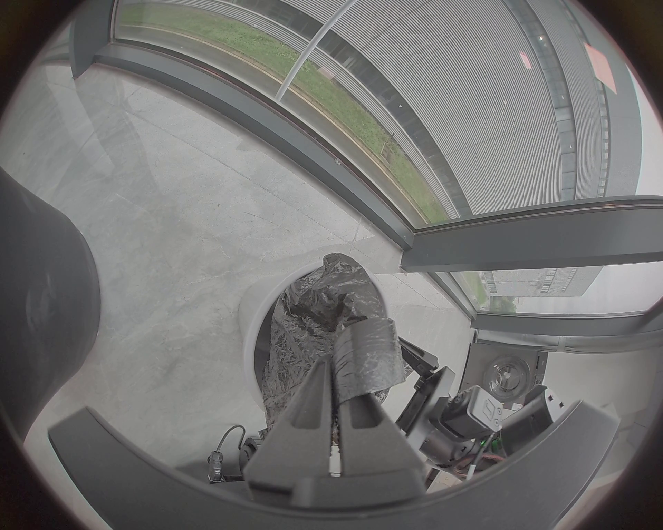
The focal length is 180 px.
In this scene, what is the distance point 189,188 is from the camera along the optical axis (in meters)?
0.288

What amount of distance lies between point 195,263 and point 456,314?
155.1cm

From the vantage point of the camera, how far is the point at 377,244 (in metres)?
0.606

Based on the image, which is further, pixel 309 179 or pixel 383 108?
pixel 309 179

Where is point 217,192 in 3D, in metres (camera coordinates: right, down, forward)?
(-0.241, -0.155, 0.322)

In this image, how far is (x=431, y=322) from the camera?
2.915 ft

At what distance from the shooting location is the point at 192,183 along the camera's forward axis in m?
0.291

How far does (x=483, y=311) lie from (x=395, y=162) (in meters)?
1.751

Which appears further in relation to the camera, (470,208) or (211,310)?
(470,208)

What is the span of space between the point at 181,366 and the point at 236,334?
0.142 metres

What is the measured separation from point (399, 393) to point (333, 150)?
1025mm

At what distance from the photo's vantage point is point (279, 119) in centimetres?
35.3

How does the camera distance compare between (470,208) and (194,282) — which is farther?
(470,208)

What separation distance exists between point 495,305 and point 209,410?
1.870m

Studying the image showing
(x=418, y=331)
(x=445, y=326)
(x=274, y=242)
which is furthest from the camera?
(x=445, y=326)

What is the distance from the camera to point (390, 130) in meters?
0.349

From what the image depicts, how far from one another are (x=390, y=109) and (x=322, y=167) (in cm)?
21.5

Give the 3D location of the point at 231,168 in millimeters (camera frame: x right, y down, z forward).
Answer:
(-223, -219, 336)

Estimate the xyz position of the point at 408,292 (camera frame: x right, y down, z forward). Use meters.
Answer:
(0.332, 0.113, 0.732)

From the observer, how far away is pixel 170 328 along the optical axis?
269mm

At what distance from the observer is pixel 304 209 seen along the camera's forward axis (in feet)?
1.457

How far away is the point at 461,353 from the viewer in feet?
4.516

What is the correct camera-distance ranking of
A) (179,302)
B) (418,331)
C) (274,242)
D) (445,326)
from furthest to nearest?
(445,326) → (418,331) → (274,242) → (179,302)
